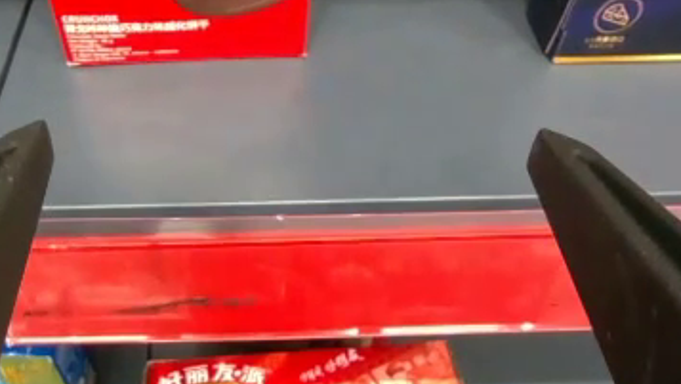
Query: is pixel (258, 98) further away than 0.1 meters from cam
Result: Yes.
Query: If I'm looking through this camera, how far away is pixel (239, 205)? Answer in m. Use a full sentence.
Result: Seen from the camera, pixel (239, 205) lies at a depth of 0.209 meters.
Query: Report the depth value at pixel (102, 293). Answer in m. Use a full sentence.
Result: The picture puts pixel (102, 293) at a depth of 0.203 meters.
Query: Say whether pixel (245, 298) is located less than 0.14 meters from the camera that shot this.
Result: No.
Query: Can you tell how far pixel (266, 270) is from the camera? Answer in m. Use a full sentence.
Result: The camera sees pixel (266, 270) at a depth of 0.207 meters.
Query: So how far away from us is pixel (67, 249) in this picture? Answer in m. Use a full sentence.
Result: The depth of pixel (67, 249) is 0.195 meters.
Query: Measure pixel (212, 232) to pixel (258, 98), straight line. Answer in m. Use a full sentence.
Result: In the real scene, pixel (212, 232) and pixel (258, 98) are separated by 0.064 meters, point to point.
